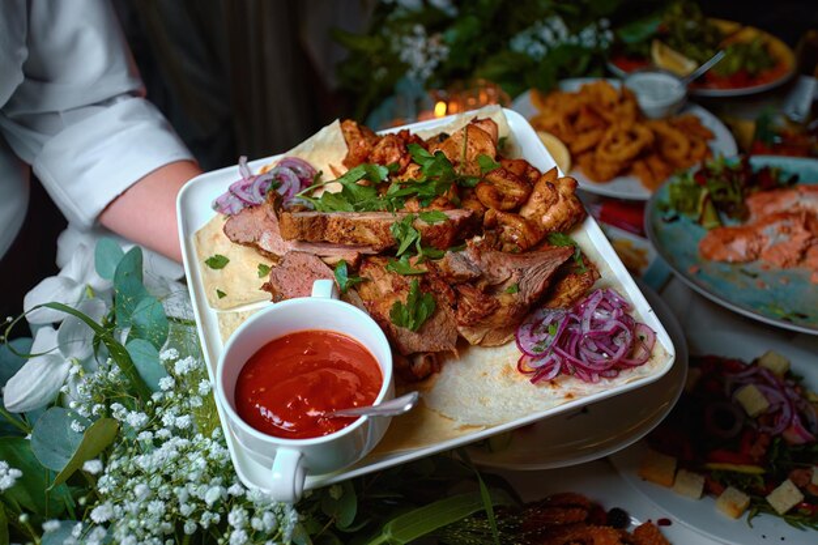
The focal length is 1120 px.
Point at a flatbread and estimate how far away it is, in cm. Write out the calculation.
Pixel: (512, 387)
Edge pixels: (424, 395), (664, 361)
Apparent size = sqrt((664 - 424)**2 + (395 - 361)**2) = 242 px
True size ~ 17.0 cm
Depth = focal length * true size / apparent size = 1120 * 17.0 / 242 = 78.7 cm
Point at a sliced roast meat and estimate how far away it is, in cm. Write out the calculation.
Pixel: (371, 228)
Edge pixels: (280, 226), (471, 229)
Apparent size = sqrt((471 - 280)**2 + (229 - 226)**2) = 191 px
True size ~ 13.9 cm
Depth = focal length * true size / apparent size = 1120 * 13.9 / 191 = 81.5 cm
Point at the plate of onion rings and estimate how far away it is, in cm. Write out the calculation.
Pixel: (621, 136)
Edge pixels: (511, 107), (736, 152)
Apparent size = sqrt((736 - 511)**2 + (152 - 107)**2) = 229 px
True size ~ 27.6 cm
Depth = focal length * true size / apparent size = 1120 * 27.6 / 229 = 135.0 cm
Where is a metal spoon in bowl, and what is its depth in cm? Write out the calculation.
Pixel: (379, 408)
Edge pixels: (326, 417), (420, 397)
Apparent size = sqrt((420 - 326)**2 + (417 - 397)**2) = 96 px
True size ~ 6.0 cm
Depth = focal length * true size / apparent size = 1120 * 6.0 / 96 = 70.0 cm
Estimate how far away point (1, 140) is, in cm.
106.4
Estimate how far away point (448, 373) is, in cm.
80.5
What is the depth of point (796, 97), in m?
1.498
